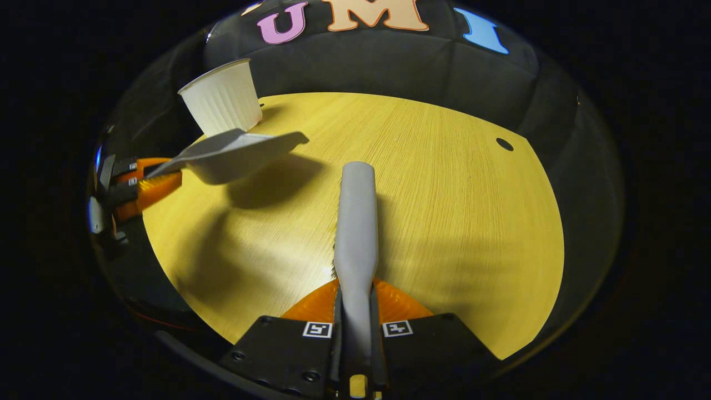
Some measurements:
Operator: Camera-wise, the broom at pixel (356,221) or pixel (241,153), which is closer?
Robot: The broom at pixel (356,221).
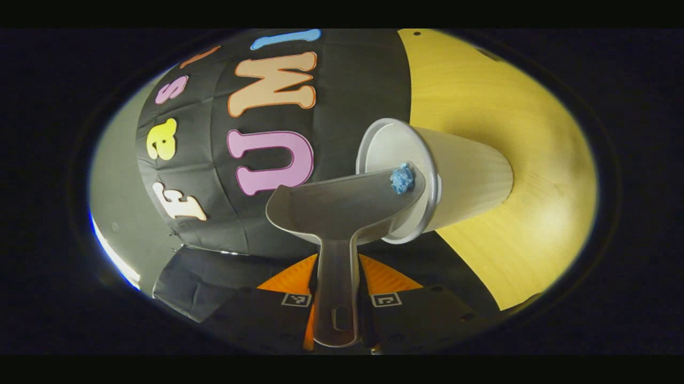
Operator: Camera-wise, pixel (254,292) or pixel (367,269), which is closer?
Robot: Pixel (254,292).
